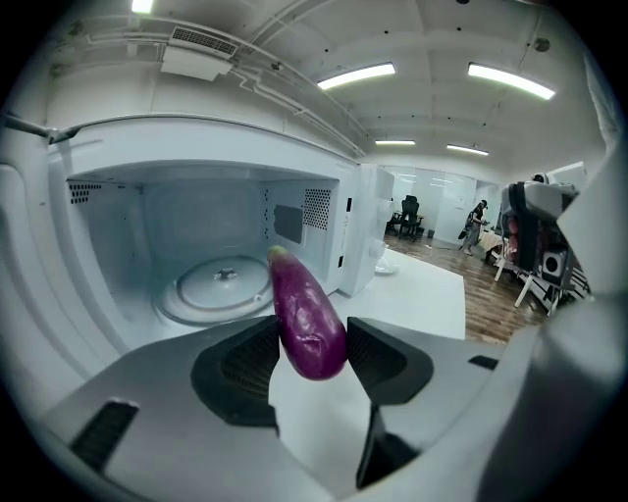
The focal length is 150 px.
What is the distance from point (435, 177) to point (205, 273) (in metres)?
5.990

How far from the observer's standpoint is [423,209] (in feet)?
14.072

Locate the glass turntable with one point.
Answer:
(217,287)

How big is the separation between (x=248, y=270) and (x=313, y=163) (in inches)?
9.06

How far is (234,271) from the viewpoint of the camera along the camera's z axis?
0.887 ft

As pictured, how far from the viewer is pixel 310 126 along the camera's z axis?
3.155 meters

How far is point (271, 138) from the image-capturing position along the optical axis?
11.3 centimetres

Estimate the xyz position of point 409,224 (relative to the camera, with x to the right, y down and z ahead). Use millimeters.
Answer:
(2588, -662, 3576)

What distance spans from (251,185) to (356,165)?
27.5 centimetres

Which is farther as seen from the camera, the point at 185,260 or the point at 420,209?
the point at 420,209

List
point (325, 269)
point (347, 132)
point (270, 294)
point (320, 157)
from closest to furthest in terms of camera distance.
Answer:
point (320, 157) < point (270, 294) < point (325, 269) < point (347, 132)

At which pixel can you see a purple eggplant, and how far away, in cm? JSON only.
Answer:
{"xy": [307, 320], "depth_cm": 8.4}

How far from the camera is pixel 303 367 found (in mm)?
75

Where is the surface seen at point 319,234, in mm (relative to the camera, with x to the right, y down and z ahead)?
(10, -24, 256)

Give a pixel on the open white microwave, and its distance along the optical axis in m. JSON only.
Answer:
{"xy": [227, 147], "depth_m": 0.092}

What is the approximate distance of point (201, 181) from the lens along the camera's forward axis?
268 mm

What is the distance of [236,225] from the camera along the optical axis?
0.363 metres

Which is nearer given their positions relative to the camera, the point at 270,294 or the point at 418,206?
the point at 270,294

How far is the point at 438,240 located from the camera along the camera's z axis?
402.5 cm

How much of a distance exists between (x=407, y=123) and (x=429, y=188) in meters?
2.211
